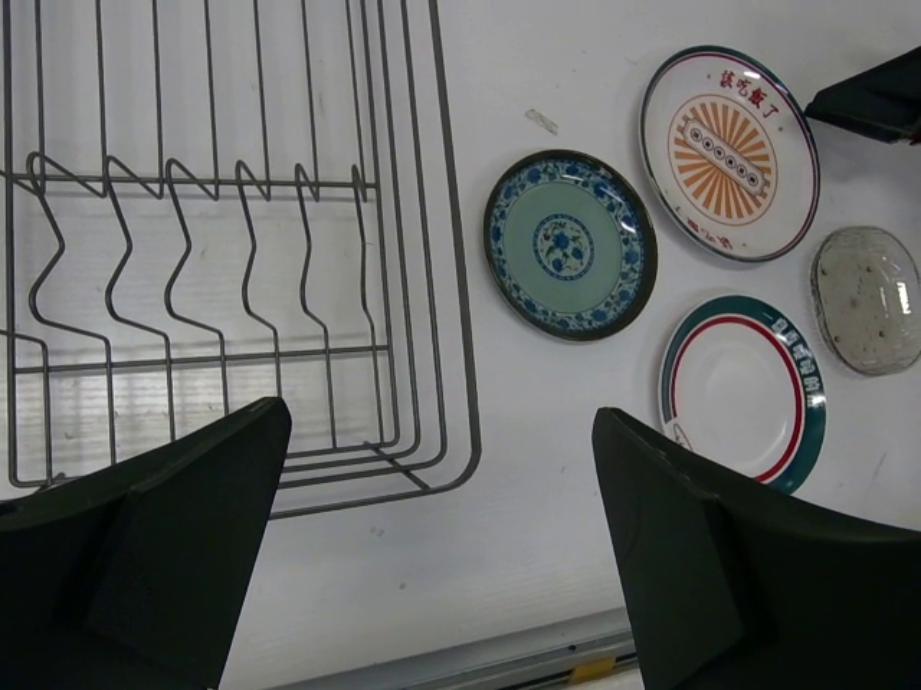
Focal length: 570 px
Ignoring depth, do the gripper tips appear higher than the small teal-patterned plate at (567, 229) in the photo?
nope
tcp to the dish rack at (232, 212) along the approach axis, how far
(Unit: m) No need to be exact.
0.22
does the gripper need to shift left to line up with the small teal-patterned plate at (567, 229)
nope
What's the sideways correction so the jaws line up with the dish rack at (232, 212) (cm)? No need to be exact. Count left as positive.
14
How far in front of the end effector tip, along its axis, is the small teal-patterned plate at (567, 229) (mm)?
275
